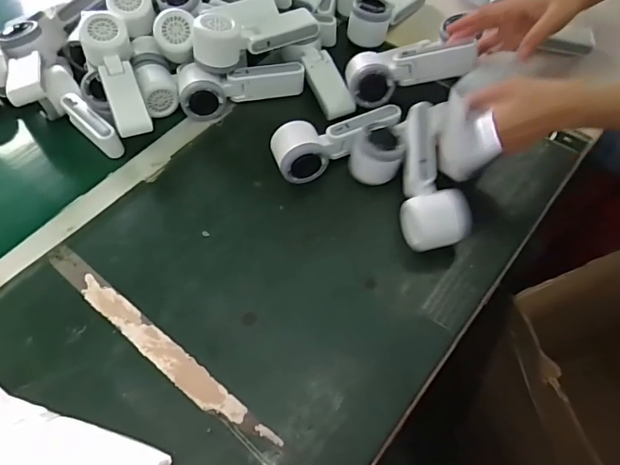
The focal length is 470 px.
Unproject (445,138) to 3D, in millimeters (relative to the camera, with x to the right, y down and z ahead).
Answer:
(148, -103, 512)

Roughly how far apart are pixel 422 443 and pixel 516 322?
477 mm

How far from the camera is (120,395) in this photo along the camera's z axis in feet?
1.436

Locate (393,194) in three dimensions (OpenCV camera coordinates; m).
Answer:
(0.099, -0.045, 0.553)

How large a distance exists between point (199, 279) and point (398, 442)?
74.0cm

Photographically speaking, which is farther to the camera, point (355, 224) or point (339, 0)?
point (339, 0)

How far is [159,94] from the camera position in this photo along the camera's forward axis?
616mm

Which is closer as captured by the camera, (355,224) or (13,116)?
(355,224)

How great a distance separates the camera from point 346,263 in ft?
1.696

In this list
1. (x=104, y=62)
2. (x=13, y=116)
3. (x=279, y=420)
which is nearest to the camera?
(x=279, y=420)

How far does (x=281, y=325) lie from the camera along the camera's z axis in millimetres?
484

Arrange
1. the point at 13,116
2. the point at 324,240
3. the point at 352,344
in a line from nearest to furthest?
the point at 352,344 < the point at 324,240 < the point at 13,116

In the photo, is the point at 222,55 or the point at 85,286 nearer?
the point at 85,286

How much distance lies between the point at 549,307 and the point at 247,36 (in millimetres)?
735

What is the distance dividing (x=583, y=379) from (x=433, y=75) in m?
0.689

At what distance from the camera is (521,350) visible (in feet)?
2.125

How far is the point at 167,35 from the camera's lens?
0.603m

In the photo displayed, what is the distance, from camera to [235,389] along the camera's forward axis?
1.466 feet

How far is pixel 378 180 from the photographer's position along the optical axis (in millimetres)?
549

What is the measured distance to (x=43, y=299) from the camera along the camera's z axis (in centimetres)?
49.3

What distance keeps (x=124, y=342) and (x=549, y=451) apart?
560 mm

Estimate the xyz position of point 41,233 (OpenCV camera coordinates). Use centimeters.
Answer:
(-31.1, 0.1, 54.2)

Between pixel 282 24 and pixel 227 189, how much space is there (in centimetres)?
23.6
